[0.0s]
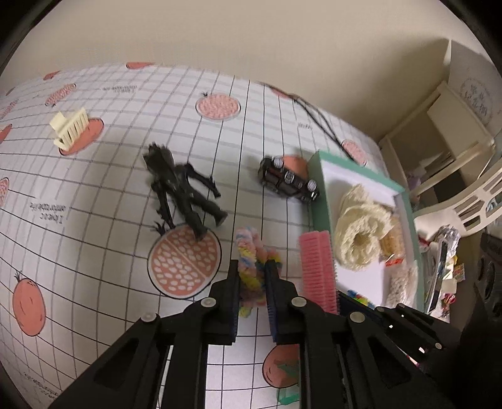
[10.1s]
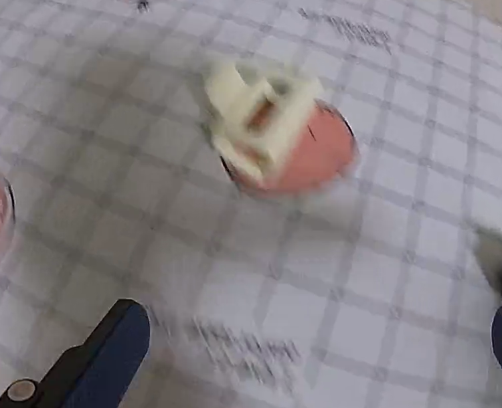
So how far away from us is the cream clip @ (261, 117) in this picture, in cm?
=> 19.0 cm
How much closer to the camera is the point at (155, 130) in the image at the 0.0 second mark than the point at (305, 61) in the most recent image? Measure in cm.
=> 4.1 cm
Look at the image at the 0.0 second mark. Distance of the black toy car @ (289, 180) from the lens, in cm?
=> 19.4 cm
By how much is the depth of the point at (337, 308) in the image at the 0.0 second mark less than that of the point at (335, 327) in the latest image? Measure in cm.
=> 4.2 cm
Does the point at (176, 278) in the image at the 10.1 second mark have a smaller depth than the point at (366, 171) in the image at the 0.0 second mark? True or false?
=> true
